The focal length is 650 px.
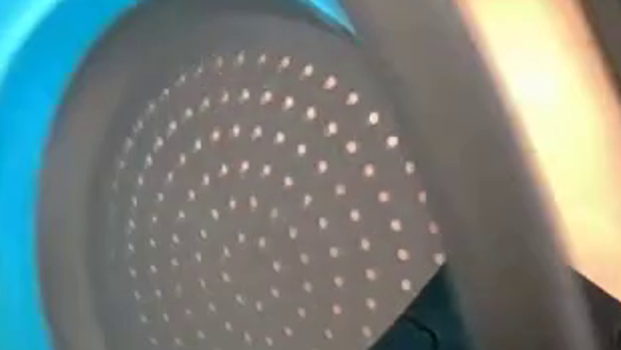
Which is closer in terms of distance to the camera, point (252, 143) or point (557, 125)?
point (252, 143)

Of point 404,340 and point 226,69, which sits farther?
point 226,69

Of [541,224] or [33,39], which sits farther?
[33,39]

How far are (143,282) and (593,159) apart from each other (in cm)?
13.3

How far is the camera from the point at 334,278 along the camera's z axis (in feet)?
0.48

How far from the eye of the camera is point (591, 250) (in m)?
0.18

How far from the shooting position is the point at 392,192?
0.13 m

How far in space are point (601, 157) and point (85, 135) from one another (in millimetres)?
147

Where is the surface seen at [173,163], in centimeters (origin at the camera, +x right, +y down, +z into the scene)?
(-3.2, -0.3, 16.7)

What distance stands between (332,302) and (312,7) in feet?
0.21

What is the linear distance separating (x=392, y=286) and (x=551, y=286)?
8.0 cm

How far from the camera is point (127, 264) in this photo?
18.4 cm

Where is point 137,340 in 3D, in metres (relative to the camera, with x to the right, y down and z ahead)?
(-0.045, 0.044, 0.186)

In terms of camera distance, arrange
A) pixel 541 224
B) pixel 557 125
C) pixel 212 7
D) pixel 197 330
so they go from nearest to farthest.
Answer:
pixel 541 224 < pixel 212 7 < pixel 197 330 < pixel 557 125

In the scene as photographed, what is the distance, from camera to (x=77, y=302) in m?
0.20

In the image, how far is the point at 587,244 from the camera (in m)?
0.18

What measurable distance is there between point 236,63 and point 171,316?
0.07m

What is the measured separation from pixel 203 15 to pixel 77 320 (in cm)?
9.7

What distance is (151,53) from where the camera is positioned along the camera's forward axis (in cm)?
16.5

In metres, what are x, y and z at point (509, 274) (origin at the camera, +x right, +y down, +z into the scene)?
(0.018, 0.009, 0.058)

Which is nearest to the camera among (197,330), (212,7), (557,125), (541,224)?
(541,224)

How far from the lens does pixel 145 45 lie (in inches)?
6.50

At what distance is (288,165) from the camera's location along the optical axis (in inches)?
5.81
